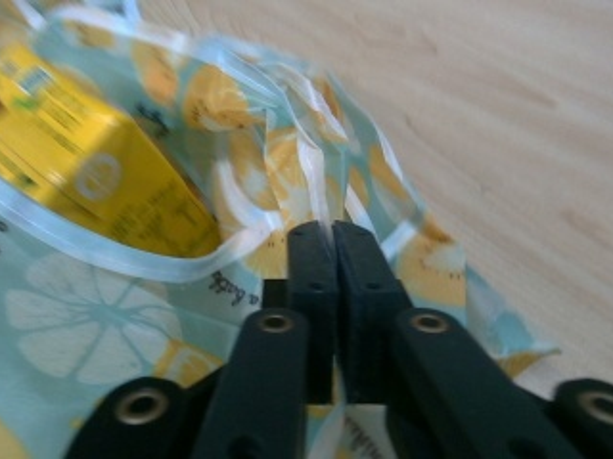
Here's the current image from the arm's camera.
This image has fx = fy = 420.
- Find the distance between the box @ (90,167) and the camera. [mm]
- about 114 mm
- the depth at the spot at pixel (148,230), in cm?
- about 14.8 cm
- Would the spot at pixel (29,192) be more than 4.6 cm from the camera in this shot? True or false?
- true
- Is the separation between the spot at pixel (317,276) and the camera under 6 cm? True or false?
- false
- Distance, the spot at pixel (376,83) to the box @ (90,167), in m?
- about 0.176 m
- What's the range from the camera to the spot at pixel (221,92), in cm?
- about 15.7 cm
